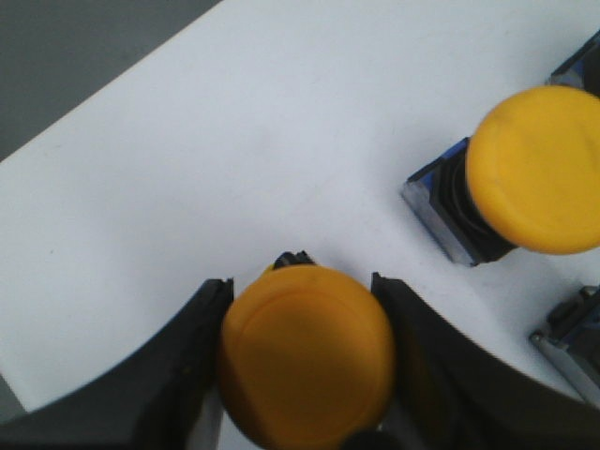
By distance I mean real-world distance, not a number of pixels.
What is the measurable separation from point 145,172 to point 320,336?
0.355 feet

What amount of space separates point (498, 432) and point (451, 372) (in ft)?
0.048

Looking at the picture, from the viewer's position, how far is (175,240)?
171 mm

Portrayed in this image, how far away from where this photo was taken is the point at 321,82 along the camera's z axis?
0.585ft

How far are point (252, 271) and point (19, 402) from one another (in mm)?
95

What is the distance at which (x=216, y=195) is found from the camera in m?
0.173

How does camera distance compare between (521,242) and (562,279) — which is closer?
(521,242)

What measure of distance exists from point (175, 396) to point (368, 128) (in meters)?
0.127

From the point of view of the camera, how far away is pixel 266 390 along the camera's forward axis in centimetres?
9.3

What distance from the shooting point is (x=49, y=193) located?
17.3 cm

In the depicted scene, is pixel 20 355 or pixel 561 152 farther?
pixel 20 355

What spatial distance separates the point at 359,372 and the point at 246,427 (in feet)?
0.085

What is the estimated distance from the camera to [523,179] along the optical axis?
0.100 m

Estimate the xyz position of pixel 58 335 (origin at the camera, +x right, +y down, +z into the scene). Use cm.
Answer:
(-8.7, 4.7, 16.6)

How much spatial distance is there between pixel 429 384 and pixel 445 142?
0.113 m

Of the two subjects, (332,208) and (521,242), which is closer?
(521,242)

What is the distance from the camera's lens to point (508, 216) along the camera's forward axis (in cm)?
10.0

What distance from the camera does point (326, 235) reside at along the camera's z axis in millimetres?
171

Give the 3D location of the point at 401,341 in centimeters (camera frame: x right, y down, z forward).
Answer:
(2.1, 2.9, 9.8)

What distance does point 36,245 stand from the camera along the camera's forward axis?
0.559ft

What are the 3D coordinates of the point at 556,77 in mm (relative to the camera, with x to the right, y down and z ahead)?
(89, -44, 162)
